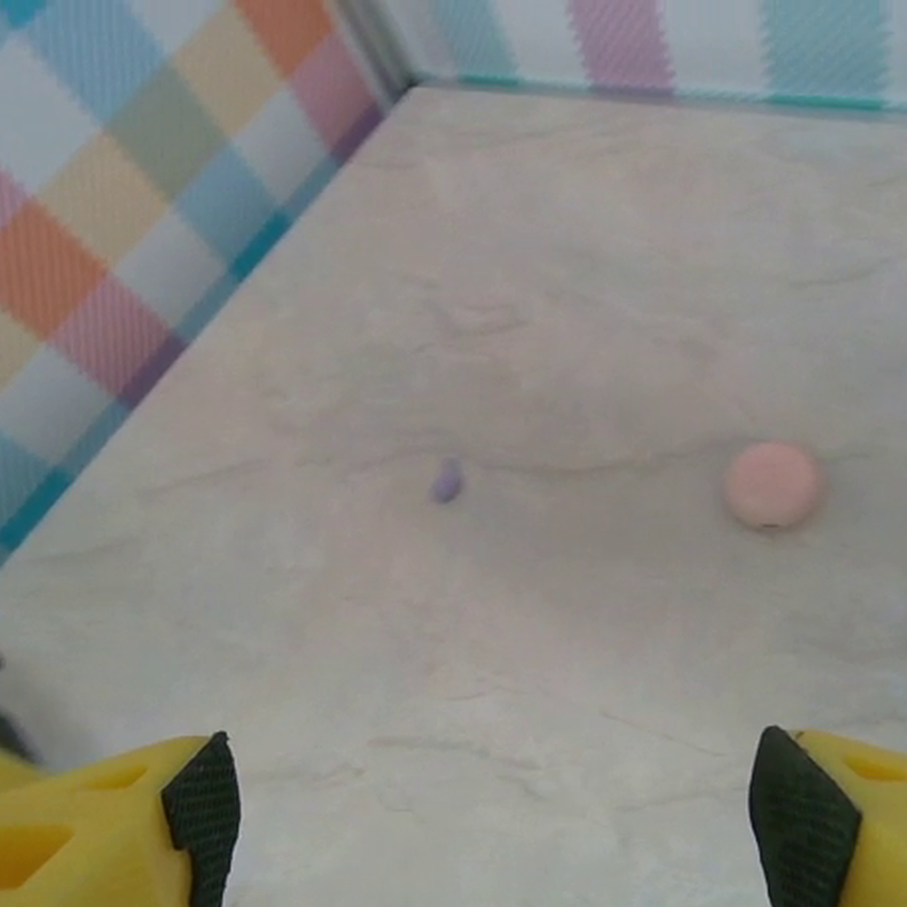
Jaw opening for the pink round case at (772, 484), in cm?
The pink round case at (772, 484): about 5.1 cm.

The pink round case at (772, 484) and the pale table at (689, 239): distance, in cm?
Approximately 22.2 cm.

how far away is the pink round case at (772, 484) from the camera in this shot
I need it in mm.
Approximately 420 mm.

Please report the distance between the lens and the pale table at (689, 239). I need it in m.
Somewhere near 0.557 m.

